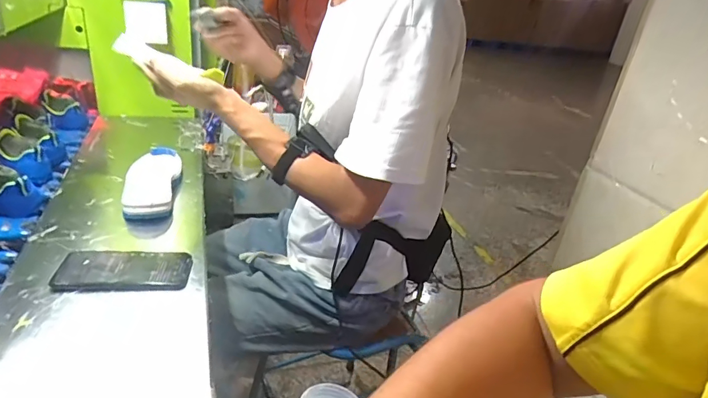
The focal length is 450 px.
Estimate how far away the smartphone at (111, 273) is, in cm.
60.2
